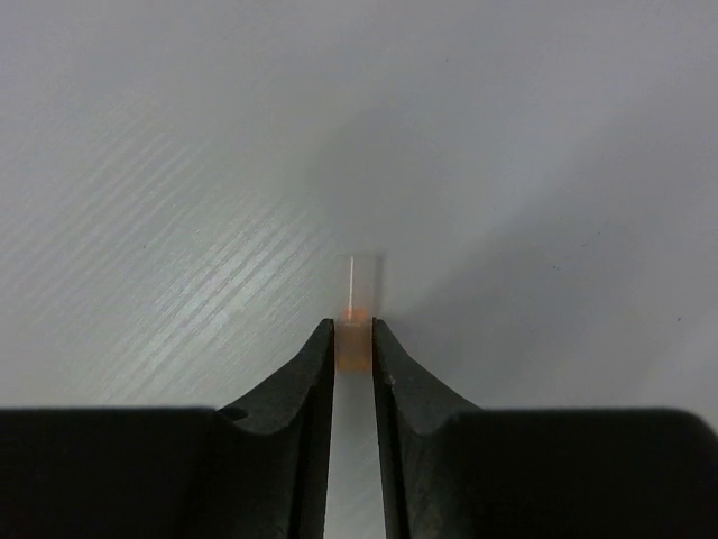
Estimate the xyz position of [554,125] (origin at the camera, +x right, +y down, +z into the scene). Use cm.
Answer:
(6.8, -5.0, 15.0)

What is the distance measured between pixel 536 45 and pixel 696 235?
0.276 feet

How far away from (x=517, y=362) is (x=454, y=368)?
0.84 inches

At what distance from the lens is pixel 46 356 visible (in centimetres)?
15.8

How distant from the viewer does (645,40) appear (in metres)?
0.149

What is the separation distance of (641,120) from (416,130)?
0.251 feet

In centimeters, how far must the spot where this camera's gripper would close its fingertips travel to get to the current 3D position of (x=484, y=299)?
4.7

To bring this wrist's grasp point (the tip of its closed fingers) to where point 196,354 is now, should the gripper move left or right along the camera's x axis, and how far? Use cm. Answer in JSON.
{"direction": "left", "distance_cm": 5.5}

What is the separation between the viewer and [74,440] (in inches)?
1.30

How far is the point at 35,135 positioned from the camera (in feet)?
0.525

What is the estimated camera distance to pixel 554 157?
0.490 feet

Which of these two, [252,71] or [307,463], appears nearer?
[307,463]

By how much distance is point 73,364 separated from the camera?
0.158m

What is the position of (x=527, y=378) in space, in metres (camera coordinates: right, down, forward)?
(0.058, 0.037, 0.149)

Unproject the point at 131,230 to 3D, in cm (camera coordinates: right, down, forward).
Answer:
(-8.1, -1.4, 15.7)

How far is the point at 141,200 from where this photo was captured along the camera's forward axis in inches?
6.19

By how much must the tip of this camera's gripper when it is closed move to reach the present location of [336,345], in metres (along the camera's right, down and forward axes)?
(-0.005, 0.005, 0.000)

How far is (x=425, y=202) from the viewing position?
0.152m

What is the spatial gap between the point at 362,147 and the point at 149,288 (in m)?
0.091

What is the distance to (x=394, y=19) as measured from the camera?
153 mm

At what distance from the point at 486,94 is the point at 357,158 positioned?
50 mm

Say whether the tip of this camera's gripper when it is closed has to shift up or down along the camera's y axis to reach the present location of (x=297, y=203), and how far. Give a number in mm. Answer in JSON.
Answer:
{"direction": "up", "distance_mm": 44}

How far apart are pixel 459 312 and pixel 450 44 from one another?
0.306ft

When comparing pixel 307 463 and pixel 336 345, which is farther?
pixel 336 345
